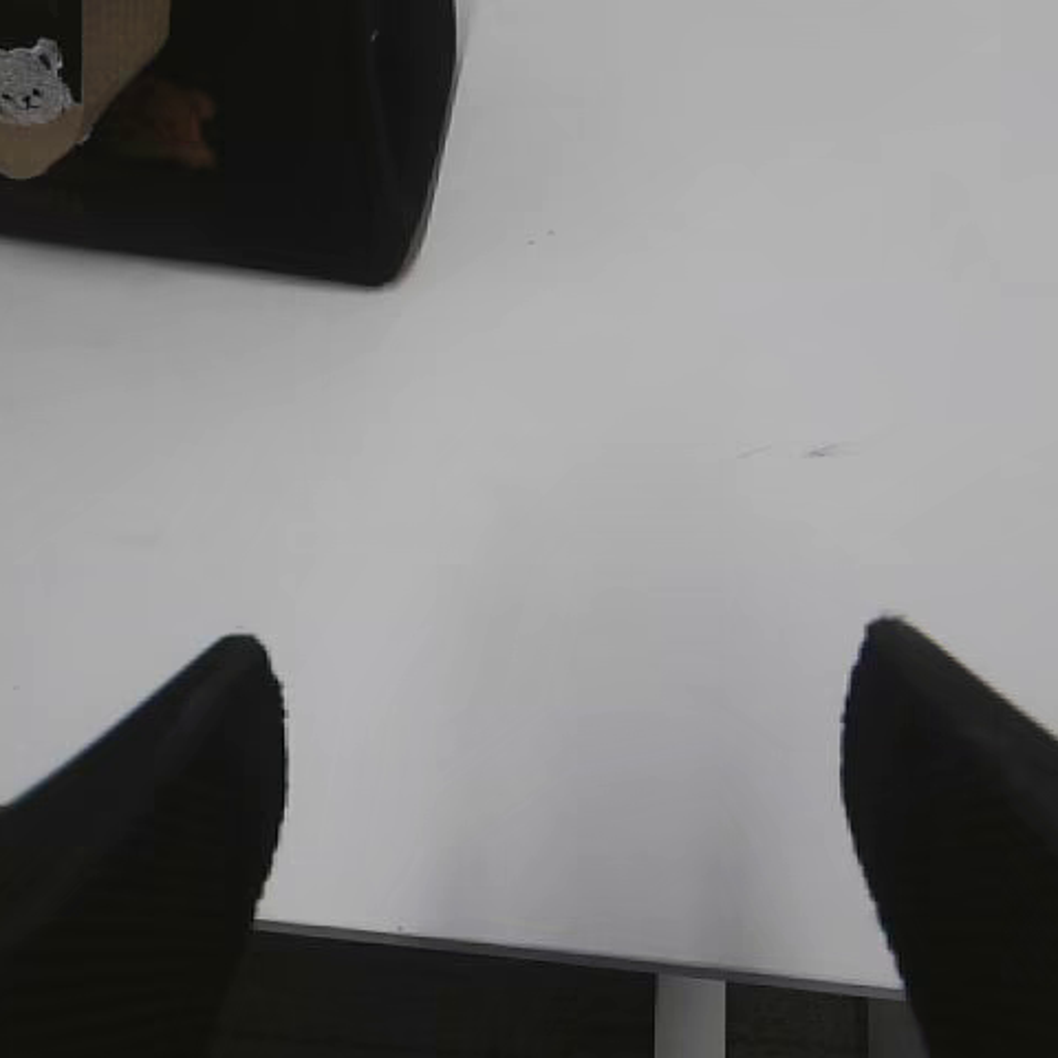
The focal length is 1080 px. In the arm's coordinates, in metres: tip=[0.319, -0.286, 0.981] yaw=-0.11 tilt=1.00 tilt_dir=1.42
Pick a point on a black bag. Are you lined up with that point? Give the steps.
Black bag: pixel (292, 133)
Where the gripper would land if lowered vertically: (513, 996)
Gap right in the image ≈ -0.078 m
Gap up in the image ≈ 0.248 m
Image right, in the arm's axes = (cos(yaw), sin(yaw)) = (cos(-0.11), sin(-0.11)) = (0.994, -0.110)
Image up, in the arm's axes = (-sin(yaw), cos(yaw)) = (0.110, 0.994)
Move = gap right × image right + gap up × image up = -0.078 × (0.994, -0.110) + 0.248 × (0.110, 0.994) = (-0.050, 0.255) m
Target = tip + move = (0.319, -0.286) + (-0.050, 0.255) = (0.269, -0.031) m
Length of the move = √((-0.050)² + 0.255²) = 0.260 m
Lined up (within 0.02 m)? 0.260 ≥ 0.02, so no
